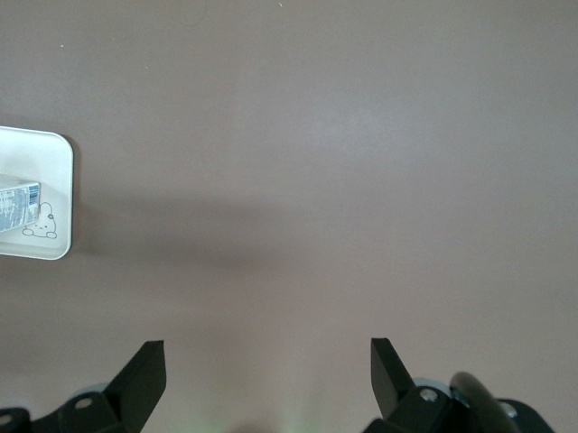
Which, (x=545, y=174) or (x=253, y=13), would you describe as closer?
(x=253, y=13)

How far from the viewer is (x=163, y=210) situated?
1.977ft

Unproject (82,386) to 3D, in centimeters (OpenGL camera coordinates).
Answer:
(-39.6, -32.1, -65.7)

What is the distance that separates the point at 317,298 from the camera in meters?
0.63

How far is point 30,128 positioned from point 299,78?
18.05 inches

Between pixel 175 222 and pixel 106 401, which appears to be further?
pixel 175 222

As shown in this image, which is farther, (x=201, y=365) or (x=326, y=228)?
(x=201, y=365)

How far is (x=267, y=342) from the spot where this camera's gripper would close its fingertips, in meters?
0.51

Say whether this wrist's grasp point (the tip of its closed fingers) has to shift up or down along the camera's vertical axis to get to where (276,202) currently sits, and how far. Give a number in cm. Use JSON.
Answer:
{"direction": "up", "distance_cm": 8.6}

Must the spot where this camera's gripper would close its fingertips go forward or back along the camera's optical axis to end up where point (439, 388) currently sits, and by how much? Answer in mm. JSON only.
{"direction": "back", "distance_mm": 57}

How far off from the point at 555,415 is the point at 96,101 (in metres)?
1.01

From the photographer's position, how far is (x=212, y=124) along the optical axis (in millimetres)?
579

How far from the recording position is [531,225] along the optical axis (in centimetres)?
60.2

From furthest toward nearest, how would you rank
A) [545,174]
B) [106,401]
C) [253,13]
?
[545,174], [253,13], [106,401]

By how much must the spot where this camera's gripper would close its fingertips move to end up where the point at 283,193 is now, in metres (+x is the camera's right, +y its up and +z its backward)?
(-0.003, 0.101, -0.433)

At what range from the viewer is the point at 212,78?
22.33 inches

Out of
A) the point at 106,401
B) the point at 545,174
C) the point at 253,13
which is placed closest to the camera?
the point at 106,401

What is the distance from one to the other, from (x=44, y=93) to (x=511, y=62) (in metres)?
0.77

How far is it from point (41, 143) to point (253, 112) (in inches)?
14.16

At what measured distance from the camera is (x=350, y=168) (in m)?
0.59

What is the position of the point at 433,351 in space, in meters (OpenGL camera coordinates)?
(0.263, -0.247, -0.641)

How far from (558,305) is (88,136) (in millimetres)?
877

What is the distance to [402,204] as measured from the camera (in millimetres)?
598

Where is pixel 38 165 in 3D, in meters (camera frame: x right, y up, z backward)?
(-0.429, 0.089, -0.587)

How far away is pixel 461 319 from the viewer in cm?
63.0

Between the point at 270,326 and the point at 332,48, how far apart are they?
1.599 ft

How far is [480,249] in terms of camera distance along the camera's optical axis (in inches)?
24.00
